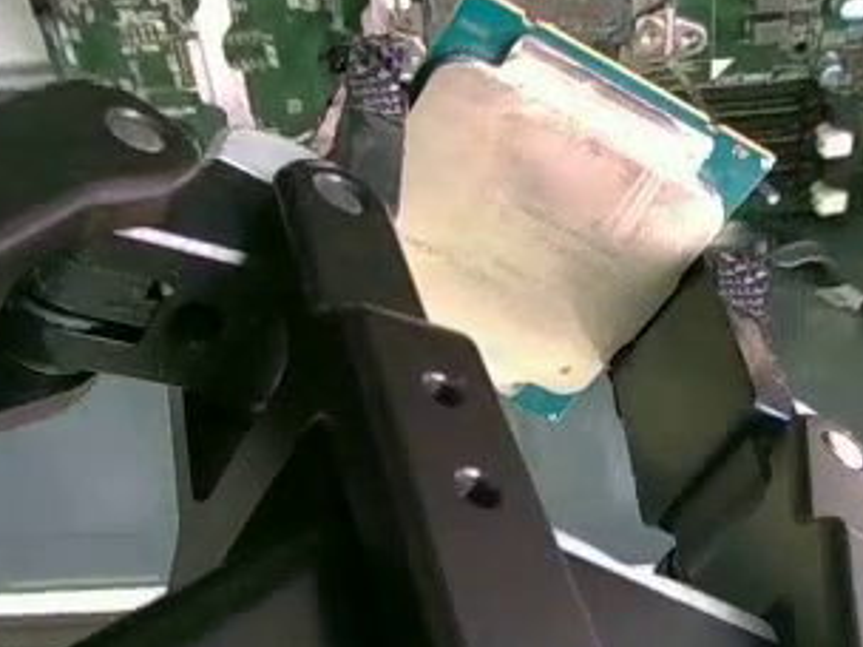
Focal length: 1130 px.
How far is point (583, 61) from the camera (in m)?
0.14
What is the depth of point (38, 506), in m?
0.28
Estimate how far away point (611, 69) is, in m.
0.14
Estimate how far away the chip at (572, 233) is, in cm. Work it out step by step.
True size ≈ 4.2 cm
Edges: (403, 128), (671, 294)
Size in the image = √((671 − 403)² + (294 − 128)²) = 315 px
Distance from the camera = focal length × true size / size in the image = 1130 × 4.2 / 315 = 15.1 cm
